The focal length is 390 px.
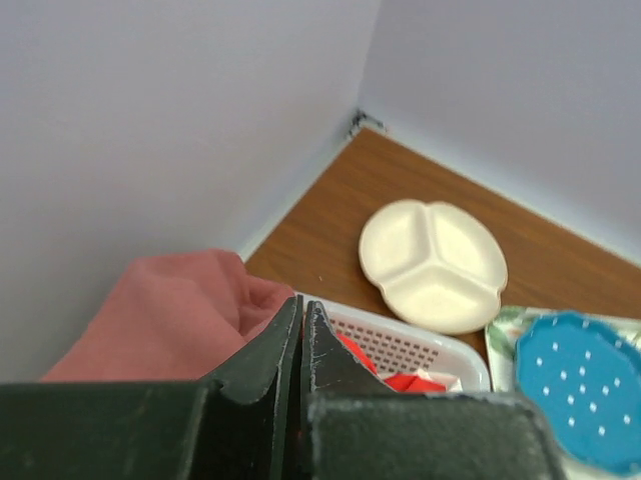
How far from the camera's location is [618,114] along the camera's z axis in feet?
1.772

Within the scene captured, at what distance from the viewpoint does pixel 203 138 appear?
14.74 inches

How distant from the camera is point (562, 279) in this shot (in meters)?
0.597

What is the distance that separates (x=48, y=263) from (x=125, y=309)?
0.065 m

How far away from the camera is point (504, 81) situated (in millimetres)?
587

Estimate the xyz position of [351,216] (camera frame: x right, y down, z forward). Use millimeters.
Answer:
(37, -42, 608)

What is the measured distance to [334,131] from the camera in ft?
2.300

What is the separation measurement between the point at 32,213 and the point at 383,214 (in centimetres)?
42.9

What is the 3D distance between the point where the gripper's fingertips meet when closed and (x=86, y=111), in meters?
0.205

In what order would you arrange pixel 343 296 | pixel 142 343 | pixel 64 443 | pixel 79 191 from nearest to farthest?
1. pixel 64 443
2. pixel 79 191
3. pixel 142 343
4. pixel 343 296

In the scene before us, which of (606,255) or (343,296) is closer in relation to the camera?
(343,296)

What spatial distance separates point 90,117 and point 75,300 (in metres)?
0.163

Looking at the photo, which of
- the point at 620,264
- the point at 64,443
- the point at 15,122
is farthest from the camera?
the point at 620,264

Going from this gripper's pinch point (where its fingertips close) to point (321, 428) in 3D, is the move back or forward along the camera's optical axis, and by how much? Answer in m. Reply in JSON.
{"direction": "back", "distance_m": 0.117}

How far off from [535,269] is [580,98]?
10.05 inches

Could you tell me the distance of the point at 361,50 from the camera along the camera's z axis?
0.629 metres

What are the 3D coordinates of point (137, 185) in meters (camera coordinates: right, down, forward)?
(-0.158, -0.048, 0.324)

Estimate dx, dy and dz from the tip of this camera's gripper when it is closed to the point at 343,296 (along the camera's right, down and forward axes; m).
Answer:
(0.030, 0.048, 0.384)

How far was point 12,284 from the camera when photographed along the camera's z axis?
0.263 metres

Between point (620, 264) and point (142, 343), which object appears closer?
point (142, 343)

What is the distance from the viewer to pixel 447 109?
66.5 cm

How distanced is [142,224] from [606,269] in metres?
0.676

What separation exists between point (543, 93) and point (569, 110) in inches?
1.79

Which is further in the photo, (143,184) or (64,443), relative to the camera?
(143,184)

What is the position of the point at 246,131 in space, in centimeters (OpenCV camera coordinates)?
(-9.1, -12.7, 44.2)

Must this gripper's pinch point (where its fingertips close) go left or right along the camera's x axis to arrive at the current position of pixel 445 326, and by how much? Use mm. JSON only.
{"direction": "right", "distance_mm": 159}

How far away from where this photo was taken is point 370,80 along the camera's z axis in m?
0.703
